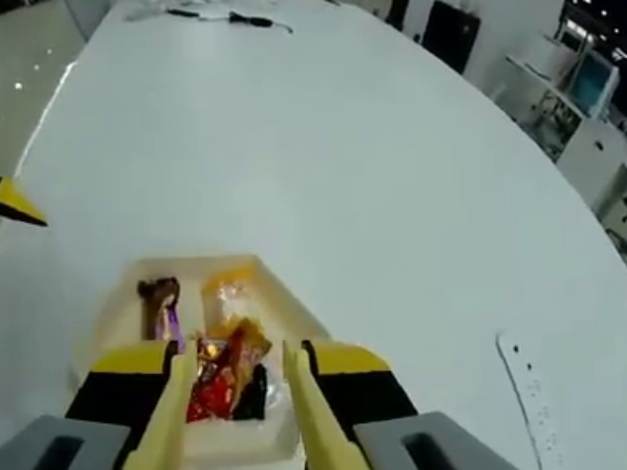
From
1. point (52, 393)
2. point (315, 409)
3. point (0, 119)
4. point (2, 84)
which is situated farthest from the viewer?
point (2, 84)

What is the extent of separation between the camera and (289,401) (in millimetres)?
274

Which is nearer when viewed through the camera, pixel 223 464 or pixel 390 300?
pixel 223 464

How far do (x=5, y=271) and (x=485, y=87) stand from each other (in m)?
2.986

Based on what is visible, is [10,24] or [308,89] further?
[10,24]

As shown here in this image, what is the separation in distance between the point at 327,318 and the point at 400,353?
8.8 cm

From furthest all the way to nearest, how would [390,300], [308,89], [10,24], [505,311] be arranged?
[10,24] > [308,89] > [505,311] > [390,300]

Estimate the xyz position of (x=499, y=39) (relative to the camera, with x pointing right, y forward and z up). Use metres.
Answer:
(1.533, 2.018, 1.396)

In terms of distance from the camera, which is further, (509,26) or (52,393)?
(509,26)

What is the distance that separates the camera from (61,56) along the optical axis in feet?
7.651

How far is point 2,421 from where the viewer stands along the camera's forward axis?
17.1 centimetres

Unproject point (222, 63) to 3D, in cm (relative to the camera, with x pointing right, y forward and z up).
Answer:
(-19.4, 66.9, 38.4)

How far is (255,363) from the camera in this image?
0.903ft

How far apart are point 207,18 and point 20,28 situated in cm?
455.4

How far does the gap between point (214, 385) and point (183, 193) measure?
9.87 inches

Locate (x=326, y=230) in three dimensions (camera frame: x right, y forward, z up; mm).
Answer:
(16, 423, 6)

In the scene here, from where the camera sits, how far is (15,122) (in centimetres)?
164.9

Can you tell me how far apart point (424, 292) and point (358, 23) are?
1.230 metres

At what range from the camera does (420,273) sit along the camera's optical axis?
41.7 centimetres

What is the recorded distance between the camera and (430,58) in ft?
3.601

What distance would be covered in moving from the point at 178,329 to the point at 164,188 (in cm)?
21.4

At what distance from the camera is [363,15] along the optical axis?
1361 millimetres

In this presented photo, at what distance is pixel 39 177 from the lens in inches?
13.68
